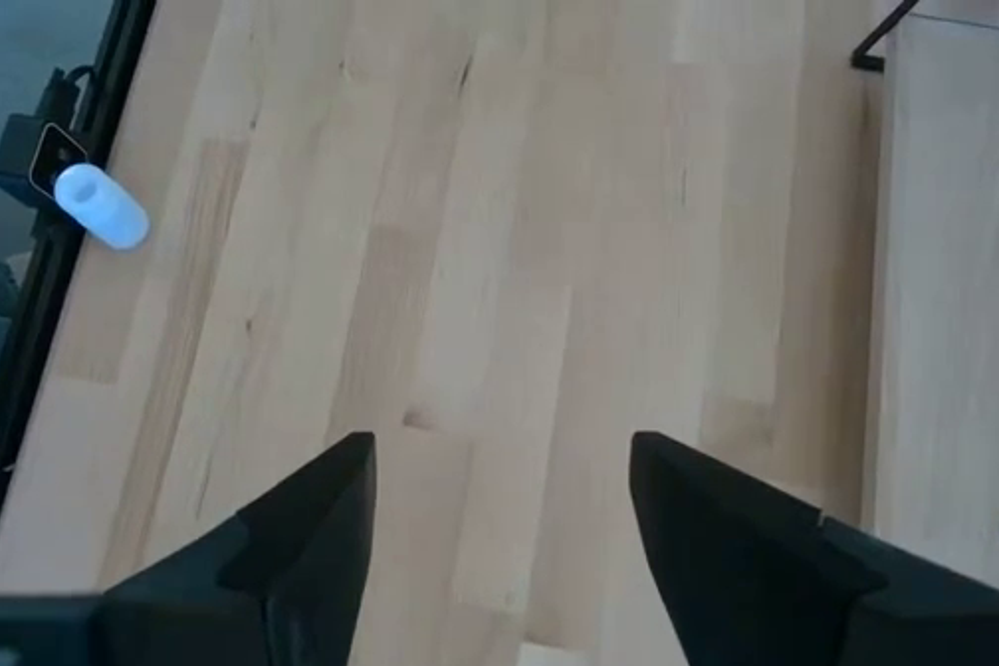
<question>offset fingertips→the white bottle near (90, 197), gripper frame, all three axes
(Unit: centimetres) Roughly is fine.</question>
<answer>21 to the left / 1 up / 29 forward</answer>
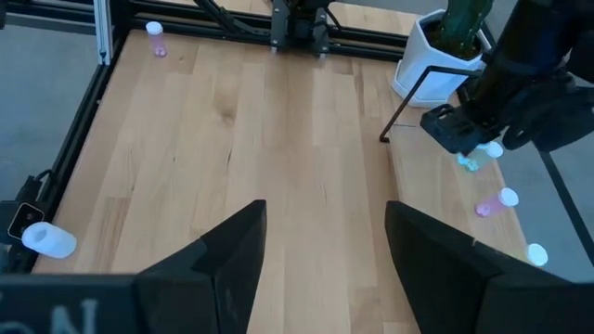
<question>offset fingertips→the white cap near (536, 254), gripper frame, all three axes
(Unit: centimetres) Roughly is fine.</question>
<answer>31 to the right / 19 down / 23 forward</answer>
